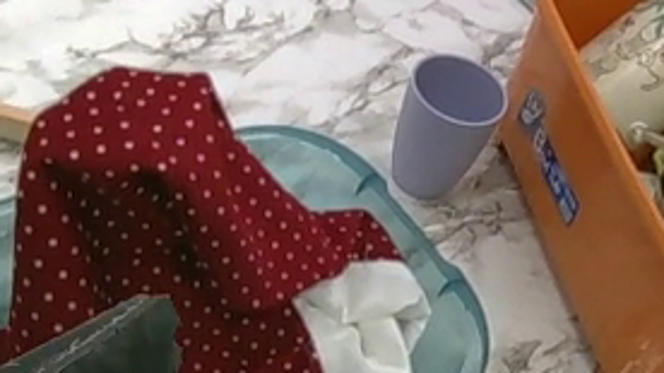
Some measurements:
Operator: If you slide a card upward over the picture from the bottom, which of the red white-dotted skirt or the lilac cup disappears sooner?
[A] the lilac cup
[B] the red white-dotted skirt
Robot: [B]
Operator: If pixels are streamed from the bottom row upward, does the lilac cup arrive after the red white-dotted skirt?
[A] yes
[B] no
Robot: [A]
Operator: If the picture were mirrored horizontally, on which side of the red white-dotted skirt would the lilac cup show up, right or left?
[A] left
[B] right
Robot: [A]
Operator: If the two objects were slid sideways until they lined up along the camera's line of sight, which would be blocked from view, the red white-dotted skirt or the lilac cup?
[A] the red white-dotted skirt
[B] the lilac cup
Robot: [B]
Operator: Approaching the lilac cup to sweep it over to the red white-dotted skirt: come at it from the right or left, in camera terms?
[A] right
[B] left
Robot: [A]
